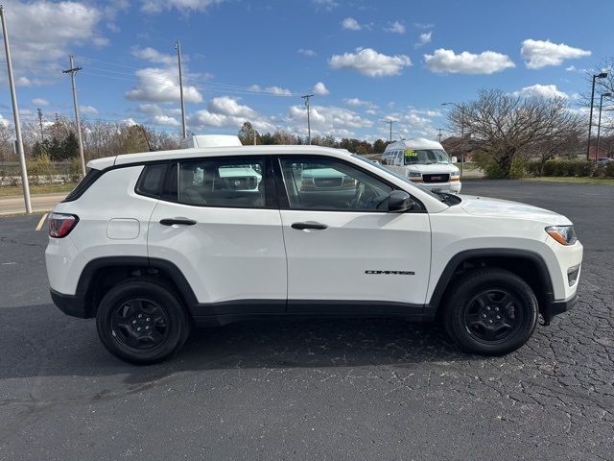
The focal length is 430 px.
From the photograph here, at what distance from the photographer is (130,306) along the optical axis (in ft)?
11.8

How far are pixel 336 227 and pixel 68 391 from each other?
2.37 m

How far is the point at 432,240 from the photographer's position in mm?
3359

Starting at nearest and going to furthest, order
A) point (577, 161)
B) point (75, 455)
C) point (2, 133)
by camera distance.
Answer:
point (75, 455) < point (577, 161) < point (2, 133)

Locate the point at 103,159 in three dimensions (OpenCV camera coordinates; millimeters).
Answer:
(-1715, -593, 3656)

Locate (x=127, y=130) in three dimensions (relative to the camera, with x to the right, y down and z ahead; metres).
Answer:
(-20.49, -11.42, 49.50)

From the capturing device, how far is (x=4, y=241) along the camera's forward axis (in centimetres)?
1003

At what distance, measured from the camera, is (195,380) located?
3.38 metres

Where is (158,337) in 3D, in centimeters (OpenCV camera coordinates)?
(-124, 89, 362)

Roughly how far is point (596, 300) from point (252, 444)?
4289 millimetres

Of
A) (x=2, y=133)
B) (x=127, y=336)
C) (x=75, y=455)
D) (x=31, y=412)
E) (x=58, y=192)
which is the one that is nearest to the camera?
(x=75, y=455)

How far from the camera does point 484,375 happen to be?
3.33 m

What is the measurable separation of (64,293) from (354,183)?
2517 mm

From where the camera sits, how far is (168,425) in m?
2.81

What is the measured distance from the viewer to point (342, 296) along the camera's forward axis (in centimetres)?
347

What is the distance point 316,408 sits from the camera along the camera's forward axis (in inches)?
116

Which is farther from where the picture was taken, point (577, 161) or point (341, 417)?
point (577, 161)

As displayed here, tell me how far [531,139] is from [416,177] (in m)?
25.6

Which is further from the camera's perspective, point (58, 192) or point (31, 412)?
point (58, 192)

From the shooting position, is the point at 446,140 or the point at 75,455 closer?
the point at 75,455

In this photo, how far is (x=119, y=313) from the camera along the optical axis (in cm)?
358

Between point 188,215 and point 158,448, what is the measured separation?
1.64 metres

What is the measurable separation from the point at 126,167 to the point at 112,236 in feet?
1.94
